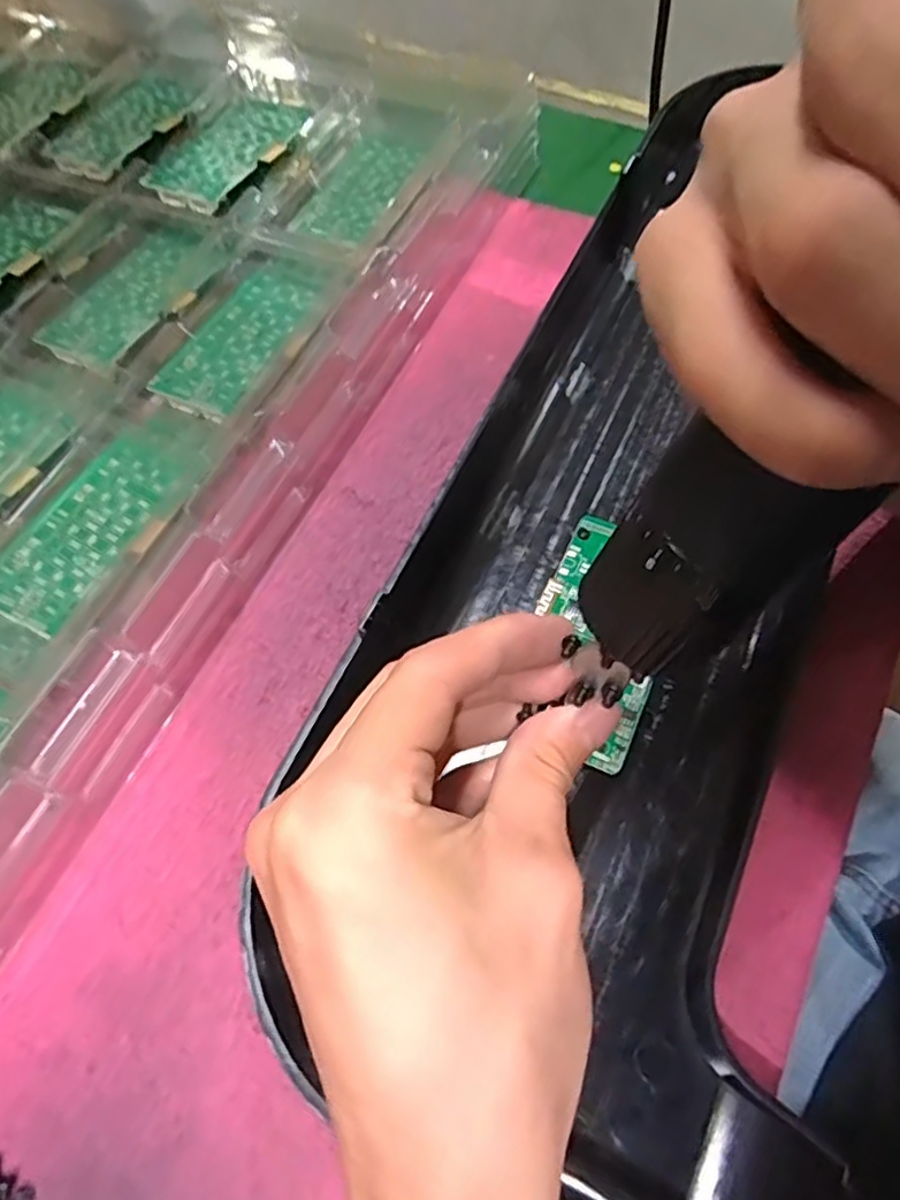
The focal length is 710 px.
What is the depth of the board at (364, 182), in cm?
37.4
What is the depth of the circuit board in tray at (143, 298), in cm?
34.8
